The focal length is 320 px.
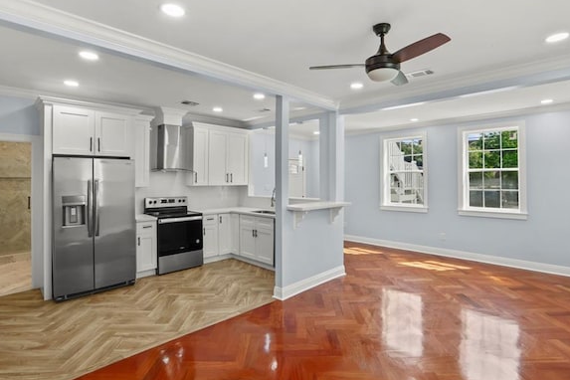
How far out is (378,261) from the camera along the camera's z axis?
567 centimetres

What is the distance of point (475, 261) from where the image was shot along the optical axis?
18.5 feet

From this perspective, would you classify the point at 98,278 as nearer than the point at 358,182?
Yes

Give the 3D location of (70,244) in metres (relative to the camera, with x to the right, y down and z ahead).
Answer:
(-2.61, 0.66, 3.93)

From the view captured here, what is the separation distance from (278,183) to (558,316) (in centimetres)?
331

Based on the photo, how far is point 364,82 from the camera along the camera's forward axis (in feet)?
12.3

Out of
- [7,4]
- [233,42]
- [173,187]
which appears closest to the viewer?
[7,4]

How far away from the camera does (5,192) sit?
21.0 feet

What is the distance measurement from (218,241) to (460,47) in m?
4.44

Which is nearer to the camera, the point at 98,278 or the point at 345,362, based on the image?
the point at 345,362

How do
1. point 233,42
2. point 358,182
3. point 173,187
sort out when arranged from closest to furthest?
1. point 233,42
2. point 173,187
3. point 358,182

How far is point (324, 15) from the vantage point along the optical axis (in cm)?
226

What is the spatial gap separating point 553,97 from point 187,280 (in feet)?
18.7

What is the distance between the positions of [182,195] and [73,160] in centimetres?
195

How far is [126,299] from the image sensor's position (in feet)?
12.7

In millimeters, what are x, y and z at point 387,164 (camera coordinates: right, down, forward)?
(2214, -550, 6946)

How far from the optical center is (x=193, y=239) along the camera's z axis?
17.0ft

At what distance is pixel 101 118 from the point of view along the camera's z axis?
4.26 metres

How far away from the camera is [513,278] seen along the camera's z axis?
4.67 m

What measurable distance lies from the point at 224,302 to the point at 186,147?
2894 millimetres

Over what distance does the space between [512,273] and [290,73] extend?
450 cm

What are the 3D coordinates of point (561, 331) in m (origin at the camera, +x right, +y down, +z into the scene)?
(2.61, 1.34, 3.04)

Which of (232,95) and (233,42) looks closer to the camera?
(233,42)
